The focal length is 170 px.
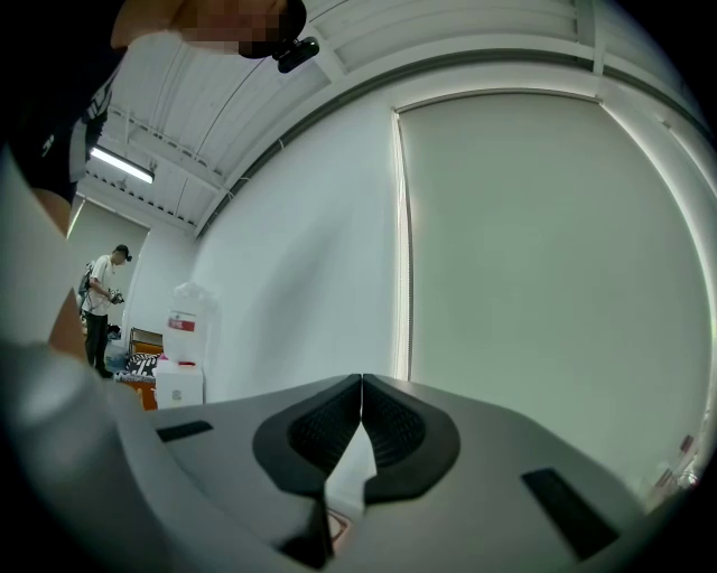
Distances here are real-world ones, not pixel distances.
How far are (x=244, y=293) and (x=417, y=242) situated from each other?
0.73 m

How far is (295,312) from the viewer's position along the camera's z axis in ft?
1.50

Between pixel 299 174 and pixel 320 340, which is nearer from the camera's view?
pixel 320 340

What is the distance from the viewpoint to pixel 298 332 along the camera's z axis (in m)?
0.43

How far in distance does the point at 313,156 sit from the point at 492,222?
0.91 metres

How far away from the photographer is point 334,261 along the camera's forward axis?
1.440 ft

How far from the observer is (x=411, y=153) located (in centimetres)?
65.0

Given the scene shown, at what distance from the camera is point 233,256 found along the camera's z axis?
88.2 cm

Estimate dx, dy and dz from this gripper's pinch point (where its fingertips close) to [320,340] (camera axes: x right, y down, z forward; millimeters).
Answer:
(-92, 76, 284)

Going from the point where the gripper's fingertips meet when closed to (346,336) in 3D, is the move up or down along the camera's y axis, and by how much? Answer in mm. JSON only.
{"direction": "down", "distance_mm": 55}

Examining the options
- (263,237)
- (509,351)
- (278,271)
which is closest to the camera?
(509,351)

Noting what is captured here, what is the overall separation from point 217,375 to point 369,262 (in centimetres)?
93.4

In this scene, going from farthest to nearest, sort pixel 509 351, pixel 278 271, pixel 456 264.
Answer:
pixel 278 271, pixel 456 264, pixel 509 351

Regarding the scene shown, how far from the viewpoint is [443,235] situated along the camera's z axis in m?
0.49

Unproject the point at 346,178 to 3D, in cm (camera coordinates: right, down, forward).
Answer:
(-5.4, -38.4, 53.4)

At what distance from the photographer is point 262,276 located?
61.4cm

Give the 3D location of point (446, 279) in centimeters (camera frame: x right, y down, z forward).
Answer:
(24.0, -2.3, 45.3)

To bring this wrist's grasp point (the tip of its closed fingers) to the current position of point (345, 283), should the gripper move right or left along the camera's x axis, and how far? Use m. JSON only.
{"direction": "left", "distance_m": 0.032}

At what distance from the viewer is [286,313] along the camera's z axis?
0.48m

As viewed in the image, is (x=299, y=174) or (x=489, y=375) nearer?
(x=489, y=375)

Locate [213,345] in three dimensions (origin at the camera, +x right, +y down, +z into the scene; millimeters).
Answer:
(-838, 327, 745)

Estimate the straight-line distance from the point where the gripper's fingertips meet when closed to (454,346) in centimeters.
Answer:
39.2

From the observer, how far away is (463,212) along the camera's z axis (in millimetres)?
477

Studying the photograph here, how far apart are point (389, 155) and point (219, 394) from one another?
51.82 inches

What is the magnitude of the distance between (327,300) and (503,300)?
1.500 ft

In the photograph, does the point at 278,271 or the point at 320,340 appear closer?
the point at 320,340

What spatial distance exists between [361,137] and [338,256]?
24.05 inches
